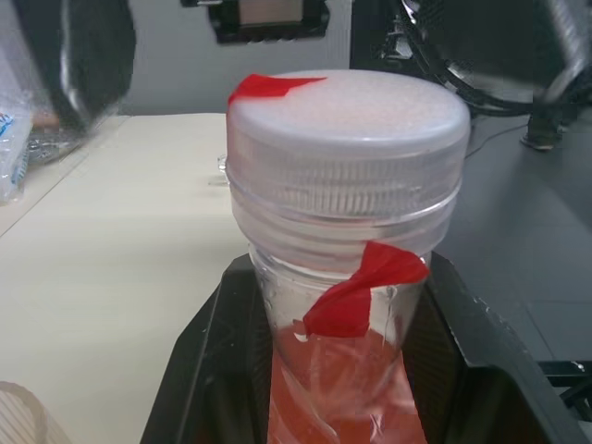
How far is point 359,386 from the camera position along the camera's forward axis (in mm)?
76

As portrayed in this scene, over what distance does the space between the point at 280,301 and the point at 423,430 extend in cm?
4.0

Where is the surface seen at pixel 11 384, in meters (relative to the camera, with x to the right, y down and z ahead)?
(-0.179, 0.104, 0.219)

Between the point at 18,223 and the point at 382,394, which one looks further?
the point at 18,223

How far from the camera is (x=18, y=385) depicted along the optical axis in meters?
0.219

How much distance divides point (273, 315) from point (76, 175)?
474 mm

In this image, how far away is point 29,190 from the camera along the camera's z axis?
419 millimetres

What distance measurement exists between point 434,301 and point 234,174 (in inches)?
1.60

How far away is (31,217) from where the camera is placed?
0.374m

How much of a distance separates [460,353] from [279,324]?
0.107ft

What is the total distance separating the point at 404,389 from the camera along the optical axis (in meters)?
0.081

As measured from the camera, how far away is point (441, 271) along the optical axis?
0.070 meters

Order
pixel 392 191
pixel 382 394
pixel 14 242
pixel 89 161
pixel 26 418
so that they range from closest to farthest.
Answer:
1. pixel 392 191
2. pixel 382 394
3. pixel 26 418
4. pixel 14 242
5. pixel 89 161

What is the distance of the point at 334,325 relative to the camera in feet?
0.207

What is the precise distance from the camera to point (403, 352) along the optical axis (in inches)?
2.93

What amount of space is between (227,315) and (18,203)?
0.452 m

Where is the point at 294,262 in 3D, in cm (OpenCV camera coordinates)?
(-0.1, 0.8, 6.1)

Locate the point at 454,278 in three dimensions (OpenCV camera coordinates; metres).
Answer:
(0.029, 0.012, 0.069)

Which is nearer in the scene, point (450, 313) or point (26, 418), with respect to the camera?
point (450, 313)

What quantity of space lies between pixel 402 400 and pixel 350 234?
48 millimetres

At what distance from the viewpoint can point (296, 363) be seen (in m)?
0.075

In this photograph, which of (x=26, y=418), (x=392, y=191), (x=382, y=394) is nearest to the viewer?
(x=392, y=191)
